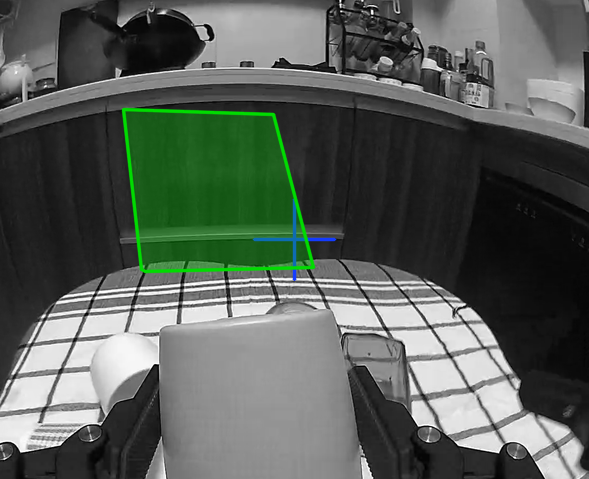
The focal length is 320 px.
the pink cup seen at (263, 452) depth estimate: 6.8 centimetres
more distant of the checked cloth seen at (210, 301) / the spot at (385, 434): The checked cloth seen at (210, 301)
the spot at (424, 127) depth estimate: 79.3 centimetres
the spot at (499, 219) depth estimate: 75.7 centimetres
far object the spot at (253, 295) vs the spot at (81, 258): The spot at (81, 258)
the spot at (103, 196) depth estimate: 70.2 centimetres
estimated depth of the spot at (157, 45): 75.2 centimetres
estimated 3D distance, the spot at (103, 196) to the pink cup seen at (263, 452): 80.6 centimetres
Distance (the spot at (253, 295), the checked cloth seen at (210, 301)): 5.6 centimetres
